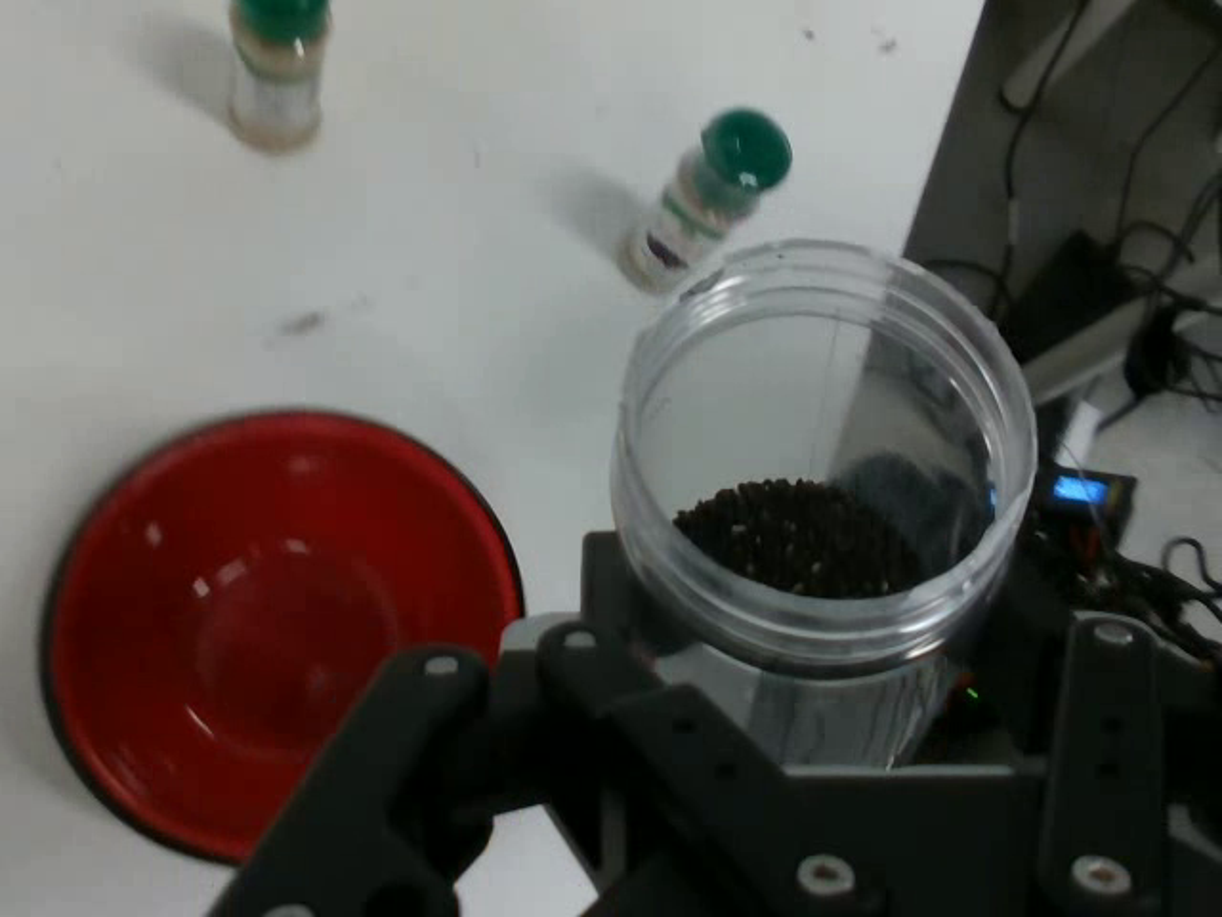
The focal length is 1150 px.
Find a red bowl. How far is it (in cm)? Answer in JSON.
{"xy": [249, 631], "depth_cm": 43.2}
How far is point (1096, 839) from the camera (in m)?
0.103
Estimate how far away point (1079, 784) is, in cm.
11.1
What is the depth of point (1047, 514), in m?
0.852
